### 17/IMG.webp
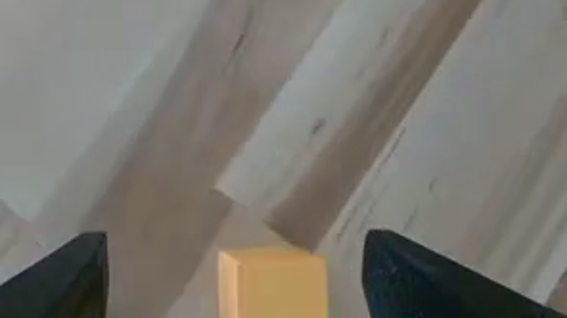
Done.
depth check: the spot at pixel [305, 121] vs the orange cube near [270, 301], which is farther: the spot at pixel [305, 121]
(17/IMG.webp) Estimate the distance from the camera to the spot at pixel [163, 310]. about 21.5 centimeters
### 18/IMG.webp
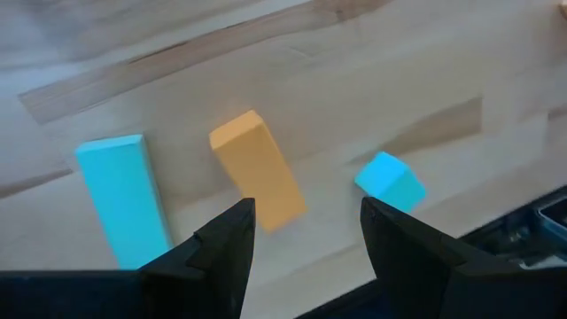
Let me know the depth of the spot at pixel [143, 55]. about 14.2 centimeters
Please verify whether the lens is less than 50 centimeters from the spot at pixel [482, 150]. yes
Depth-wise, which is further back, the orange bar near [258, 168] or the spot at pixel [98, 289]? the orange bar near [258, 168]
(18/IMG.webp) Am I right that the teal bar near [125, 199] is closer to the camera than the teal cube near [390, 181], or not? yes
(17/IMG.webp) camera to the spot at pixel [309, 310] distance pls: about 19.9 centimeters
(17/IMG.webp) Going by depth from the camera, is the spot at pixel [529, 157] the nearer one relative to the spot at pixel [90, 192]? no
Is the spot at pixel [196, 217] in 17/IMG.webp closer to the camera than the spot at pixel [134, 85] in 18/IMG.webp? no
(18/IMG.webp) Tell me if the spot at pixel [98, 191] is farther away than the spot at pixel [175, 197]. no
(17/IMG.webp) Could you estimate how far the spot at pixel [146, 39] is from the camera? about 21.8 centimeters
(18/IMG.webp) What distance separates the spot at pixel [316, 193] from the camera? about 20.8 centimeters
